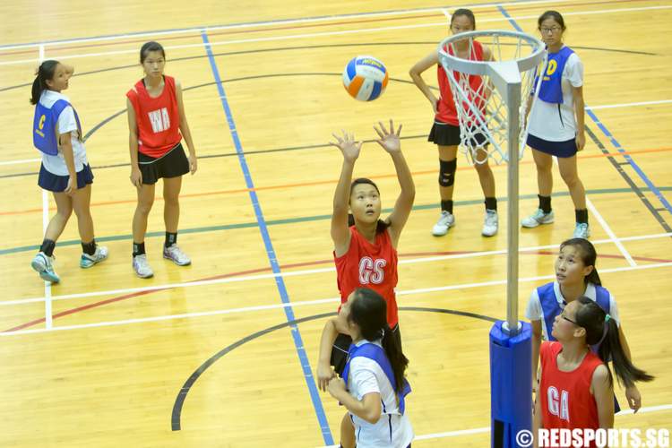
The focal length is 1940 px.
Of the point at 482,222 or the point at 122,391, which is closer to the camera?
the point at 122,391

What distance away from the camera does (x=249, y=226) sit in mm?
17484

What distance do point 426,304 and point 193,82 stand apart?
9.00m

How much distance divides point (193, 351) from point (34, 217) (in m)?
4.38

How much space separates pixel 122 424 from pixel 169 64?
40.5ft

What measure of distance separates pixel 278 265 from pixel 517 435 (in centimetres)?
777

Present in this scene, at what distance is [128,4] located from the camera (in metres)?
29.7

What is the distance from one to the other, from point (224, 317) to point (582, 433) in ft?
20.2

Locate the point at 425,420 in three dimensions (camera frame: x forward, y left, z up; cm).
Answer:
(1241, -57, -126)

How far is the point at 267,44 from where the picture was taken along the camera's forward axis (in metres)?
25.7

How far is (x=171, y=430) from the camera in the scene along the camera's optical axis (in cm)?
1246

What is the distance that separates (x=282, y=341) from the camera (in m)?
14.2

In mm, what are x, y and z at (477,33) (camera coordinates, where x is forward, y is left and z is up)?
(10328, -750, 1012)

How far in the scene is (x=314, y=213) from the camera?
698 inches

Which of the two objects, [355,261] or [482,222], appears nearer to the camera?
[355,261]

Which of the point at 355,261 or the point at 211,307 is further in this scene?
the point at 211,307

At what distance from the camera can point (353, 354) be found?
8.85 meters

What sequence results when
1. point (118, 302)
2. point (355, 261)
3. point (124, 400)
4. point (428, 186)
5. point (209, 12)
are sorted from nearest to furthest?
point (355, 261) < point (124, 400) < point (118, 302) < point (428, 186) < point (209, 12)

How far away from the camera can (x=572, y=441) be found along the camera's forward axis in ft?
30.0

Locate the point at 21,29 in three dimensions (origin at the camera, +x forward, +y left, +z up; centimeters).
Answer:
(2784, 450, 279)

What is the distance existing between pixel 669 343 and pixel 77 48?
14.1 m

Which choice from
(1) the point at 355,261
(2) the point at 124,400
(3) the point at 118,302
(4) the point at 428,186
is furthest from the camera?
(4) the point at 428,186

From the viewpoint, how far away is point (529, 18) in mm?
26016
